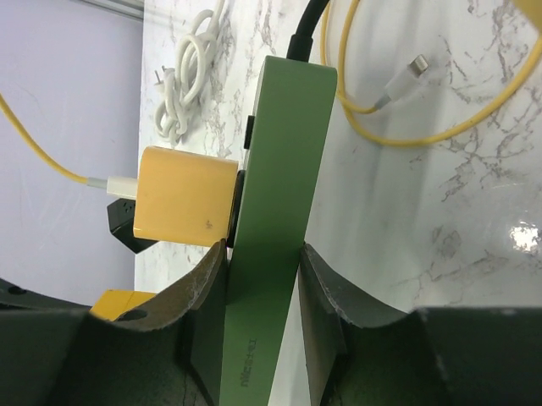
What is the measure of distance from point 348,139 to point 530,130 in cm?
8.5

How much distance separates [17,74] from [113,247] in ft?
1.264

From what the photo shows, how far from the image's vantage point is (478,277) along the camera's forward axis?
0.124 m

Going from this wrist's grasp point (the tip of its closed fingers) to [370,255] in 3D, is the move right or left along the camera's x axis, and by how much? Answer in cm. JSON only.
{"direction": "right", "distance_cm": 5.3}

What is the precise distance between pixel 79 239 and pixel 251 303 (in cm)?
68.0

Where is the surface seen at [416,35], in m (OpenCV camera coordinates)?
(0.067, -0.076, 0.149)

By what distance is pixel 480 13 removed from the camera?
12.5cm

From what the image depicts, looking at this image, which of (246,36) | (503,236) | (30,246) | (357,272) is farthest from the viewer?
(30,246)

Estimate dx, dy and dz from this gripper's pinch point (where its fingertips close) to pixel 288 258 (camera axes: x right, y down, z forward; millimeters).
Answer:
(10, 2, -10)

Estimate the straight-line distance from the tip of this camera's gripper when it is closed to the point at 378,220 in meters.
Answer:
0.059

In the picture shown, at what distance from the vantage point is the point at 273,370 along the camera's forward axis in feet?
0.500

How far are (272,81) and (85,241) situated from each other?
713mm

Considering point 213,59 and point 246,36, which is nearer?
point 246,36

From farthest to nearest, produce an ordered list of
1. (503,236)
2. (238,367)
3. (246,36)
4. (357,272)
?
(246,36)
(357,272)
(238,367)
(503,236)

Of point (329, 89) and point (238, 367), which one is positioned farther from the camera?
point (238, 367)

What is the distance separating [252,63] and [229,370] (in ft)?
0.771

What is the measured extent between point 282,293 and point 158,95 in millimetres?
507

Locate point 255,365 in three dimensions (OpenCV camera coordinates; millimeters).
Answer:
(-6, 74, 150)

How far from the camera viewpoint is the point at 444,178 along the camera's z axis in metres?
0.136

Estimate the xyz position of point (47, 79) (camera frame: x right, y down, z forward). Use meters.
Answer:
(-0.443, -0.248, 0.652)

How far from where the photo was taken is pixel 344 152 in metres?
0.185

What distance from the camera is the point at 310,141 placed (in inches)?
4.98

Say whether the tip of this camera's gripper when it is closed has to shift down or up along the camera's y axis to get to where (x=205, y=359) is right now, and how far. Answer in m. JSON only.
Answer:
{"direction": "down", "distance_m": 0.021}

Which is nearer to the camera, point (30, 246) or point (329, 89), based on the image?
point (329, 89)

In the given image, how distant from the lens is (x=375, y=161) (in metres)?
0.167

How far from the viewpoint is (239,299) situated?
0.461 feet

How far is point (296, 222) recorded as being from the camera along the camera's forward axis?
0.135 meters
